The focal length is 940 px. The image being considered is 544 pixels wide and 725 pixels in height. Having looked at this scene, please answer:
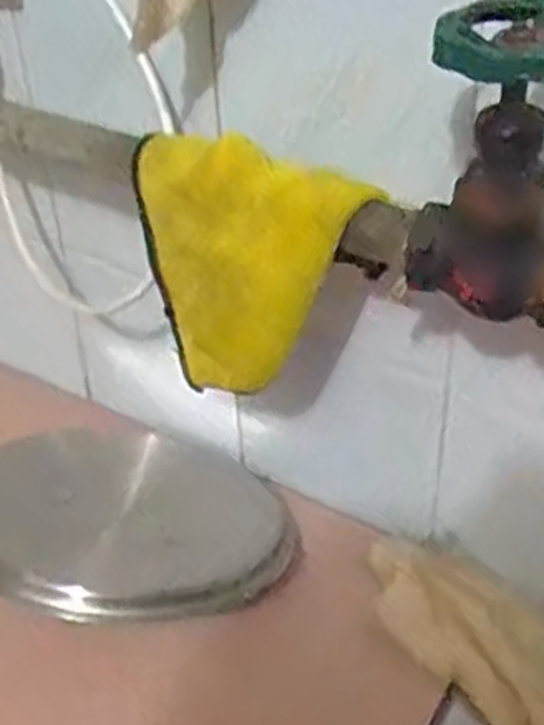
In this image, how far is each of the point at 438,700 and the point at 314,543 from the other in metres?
0.11

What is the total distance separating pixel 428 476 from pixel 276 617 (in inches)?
5.01

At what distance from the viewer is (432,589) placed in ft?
1.96

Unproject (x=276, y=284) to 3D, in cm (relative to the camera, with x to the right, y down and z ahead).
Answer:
(0.2, -3.8, 45.5)

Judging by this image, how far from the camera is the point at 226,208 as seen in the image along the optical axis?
1.447 ft

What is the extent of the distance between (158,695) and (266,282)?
0.840ft

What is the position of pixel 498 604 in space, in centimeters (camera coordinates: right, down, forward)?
(14.0, 14.9, 60.4)

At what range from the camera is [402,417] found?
23.01 inches

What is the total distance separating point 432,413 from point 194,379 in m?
0.15

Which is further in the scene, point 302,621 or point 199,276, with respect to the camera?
point 302,621

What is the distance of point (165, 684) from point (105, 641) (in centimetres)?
4.5

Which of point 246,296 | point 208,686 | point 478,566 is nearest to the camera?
point 246,296

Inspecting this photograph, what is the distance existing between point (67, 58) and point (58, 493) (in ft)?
0.93

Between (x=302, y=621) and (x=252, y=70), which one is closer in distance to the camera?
(x=252, y=70)

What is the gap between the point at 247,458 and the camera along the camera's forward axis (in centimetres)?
66.9

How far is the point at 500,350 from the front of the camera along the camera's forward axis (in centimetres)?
51.2

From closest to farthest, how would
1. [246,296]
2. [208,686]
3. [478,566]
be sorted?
[246,296] < [208,686] < [478,566]

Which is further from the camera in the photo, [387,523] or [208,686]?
[387,523]

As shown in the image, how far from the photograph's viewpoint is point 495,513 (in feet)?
1.92

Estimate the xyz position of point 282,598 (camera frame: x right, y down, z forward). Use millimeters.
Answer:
(6, 142, 581)

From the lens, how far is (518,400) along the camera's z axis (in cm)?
52.5

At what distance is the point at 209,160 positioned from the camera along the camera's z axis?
44.9 centimetres

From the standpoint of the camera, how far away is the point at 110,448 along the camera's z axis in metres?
0.65
